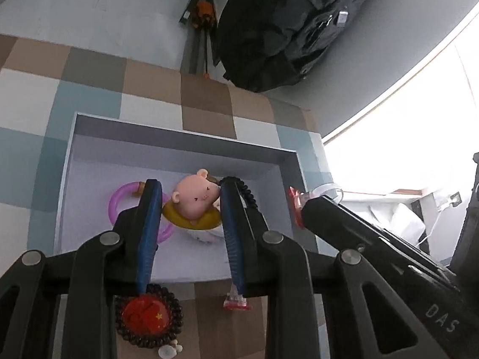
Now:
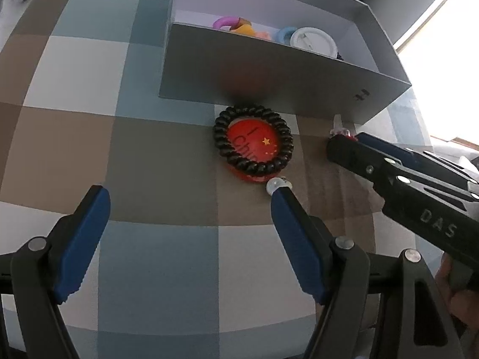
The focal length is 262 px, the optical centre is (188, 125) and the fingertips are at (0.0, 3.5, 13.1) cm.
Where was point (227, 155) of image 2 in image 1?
[122, 334]
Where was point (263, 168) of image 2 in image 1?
[154, 343]
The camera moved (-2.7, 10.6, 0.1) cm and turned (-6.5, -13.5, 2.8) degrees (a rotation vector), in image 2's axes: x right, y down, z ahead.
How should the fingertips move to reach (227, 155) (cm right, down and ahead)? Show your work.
Same point in image 1: (122, 334)
Lens distortion: too large to triangulate
Depth by eye ≈ 14.8 cm
Right of the camera = (x − centre x) × depth / focal length = (227 − 188) × 14.8 / 262 = 2.2 cm
Down from the camera = (y − centre y) × depth / focal length = (155 − 125) × 14.8 / 262 = 1.7 cm
From the fingertips = (right, down, depth) − fingertips = (2.2, 1.7, 14.8) − (0.0, 3.5, 13.1) = (2.2, -1.8, 1.7) cm
Between the fingers? no
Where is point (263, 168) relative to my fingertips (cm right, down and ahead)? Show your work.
Same point in image 1: (154, 343)
Lens distortion: too large to triangulate
Depth by eye ≈ 14.3 cm
Right of the camera ≈ 4.3 cm
Down from the camera ≈ 2.5 cm
From the fingertips = (right, down, depth) − fingertips = (4.3, 2.5, 14.3) − (0.0, 3.5, 13.1) = (4.3, -1.0, 1.2) cm
Between the fingers? maybe
